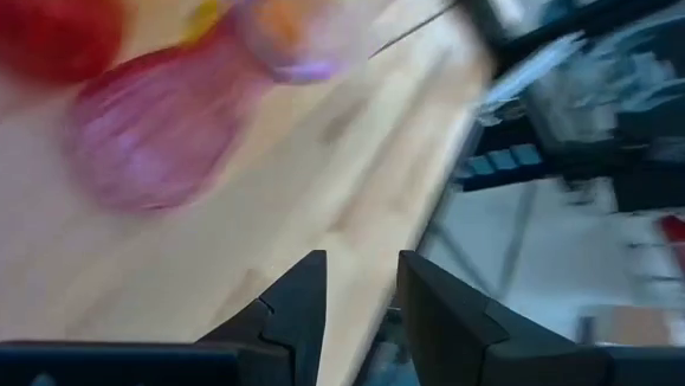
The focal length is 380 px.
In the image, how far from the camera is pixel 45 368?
0.032 m

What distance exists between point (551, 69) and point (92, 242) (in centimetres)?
62.2

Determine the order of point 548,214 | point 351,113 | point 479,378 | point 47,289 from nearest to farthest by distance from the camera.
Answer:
point 479,378, point 47,289, point 351,113, point 548,214

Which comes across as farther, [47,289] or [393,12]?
[393,12]

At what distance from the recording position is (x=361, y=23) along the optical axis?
0.411 m

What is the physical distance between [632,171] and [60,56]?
2.579 ft

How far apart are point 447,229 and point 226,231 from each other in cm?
177.9

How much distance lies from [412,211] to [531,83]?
0.350 metres

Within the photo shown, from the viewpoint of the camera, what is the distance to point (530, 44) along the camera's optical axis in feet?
1.868

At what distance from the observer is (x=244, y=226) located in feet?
0.924

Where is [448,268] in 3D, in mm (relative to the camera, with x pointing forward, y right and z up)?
(1887, 522, -370)

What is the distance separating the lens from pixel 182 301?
24.4cm

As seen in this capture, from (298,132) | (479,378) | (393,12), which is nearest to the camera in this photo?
(479,378)

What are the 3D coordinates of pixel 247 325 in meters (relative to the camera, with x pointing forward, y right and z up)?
(0.063, -0.016, -0.022)

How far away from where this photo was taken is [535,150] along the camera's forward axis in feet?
2.223

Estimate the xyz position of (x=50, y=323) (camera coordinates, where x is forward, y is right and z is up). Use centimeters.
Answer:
(19.7, -15.6, -7.0)

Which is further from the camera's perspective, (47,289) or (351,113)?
(351,113)

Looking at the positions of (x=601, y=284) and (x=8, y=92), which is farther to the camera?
(x=601, y=284)

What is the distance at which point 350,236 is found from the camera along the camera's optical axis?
0.351 m

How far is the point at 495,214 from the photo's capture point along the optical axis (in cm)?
228.9

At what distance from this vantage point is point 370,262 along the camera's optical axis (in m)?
0.361

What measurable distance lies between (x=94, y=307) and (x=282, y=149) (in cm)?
17.2

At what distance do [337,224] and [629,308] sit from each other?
4091 millimetres
